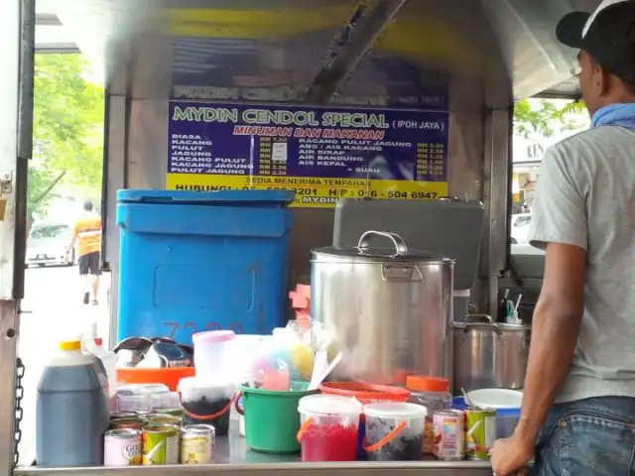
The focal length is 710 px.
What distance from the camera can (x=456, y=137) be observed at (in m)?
4.12

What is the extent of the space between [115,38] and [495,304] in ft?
8.41

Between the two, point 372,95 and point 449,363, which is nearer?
point 449,363

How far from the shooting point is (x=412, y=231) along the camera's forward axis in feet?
11.4

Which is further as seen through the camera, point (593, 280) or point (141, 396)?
point (141, 396)

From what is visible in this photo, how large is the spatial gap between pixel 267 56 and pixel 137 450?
1.94 metres

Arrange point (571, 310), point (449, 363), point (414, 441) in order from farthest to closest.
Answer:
point (449, 363), point (414, 441), point (571, 310)

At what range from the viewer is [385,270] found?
75.3 inches

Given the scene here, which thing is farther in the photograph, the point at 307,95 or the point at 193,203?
the point at 307,95

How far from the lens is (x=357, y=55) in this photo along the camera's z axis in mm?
3000

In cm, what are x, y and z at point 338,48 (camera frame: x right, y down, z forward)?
(9, -78, 288)

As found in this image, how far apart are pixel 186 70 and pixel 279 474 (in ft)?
7.60

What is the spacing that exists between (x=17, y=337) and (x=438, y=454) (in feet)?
3.37

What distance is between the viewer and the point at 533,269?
14.1 feet

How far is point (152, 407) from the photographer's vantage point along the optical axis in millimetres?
1899

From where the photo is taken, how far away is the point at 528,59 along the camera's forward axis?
311 cm

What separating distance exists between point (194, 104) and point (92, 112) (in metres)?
2.64

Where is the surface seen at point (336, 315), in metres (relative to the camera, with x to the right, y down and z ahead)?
(0.05, 0.22, 1.96)

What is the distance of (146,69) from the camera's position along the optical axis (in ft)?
11.1

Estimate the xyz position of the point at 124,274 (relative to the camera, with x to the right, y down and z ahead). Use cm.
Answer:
(-88, 17, 322)

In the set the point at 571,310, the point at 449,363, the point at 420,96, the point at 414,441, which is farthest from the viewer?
the point at 420,96

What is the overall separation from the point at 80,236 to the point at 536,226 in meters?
7.65

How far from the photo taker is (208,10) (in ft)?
7.96
